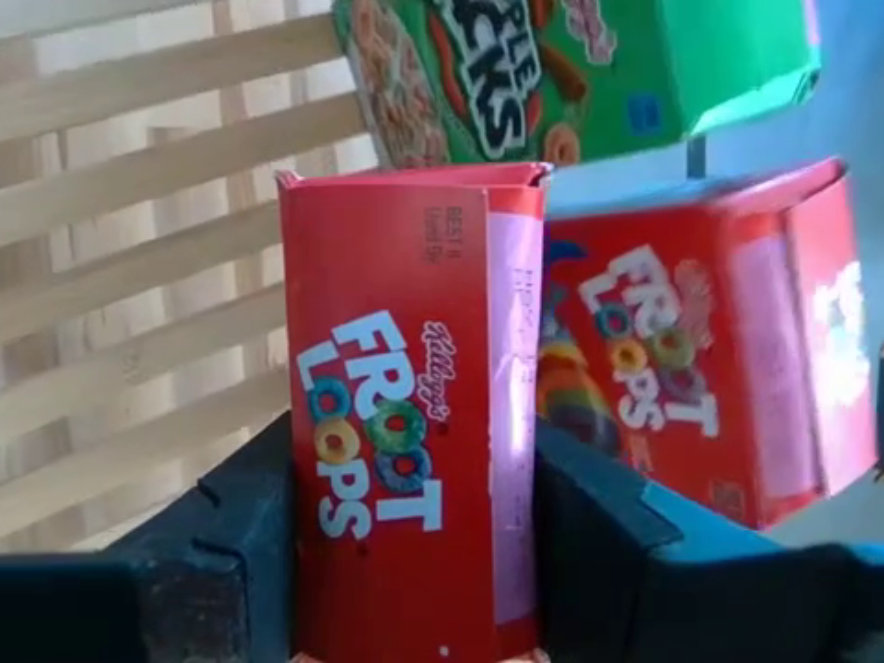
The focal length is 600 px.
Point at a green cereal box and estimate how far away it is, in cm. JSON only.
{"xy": [562, 81], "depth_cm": 12.8}
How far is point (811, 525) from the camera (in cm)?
203.0
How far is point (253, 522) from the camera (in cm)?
6.5
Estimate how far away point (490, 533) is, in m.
0.077
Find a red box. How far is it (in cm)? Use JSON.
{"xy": [702, 361], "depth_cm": 12.7}
